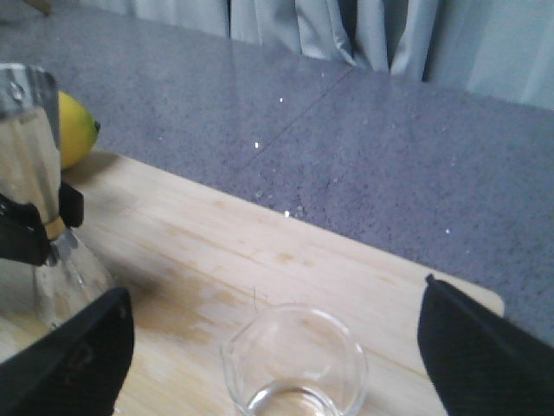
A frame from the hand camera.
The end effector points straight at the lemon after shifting 14cm to the left and 1cm up.
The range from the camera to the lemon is 31cm.
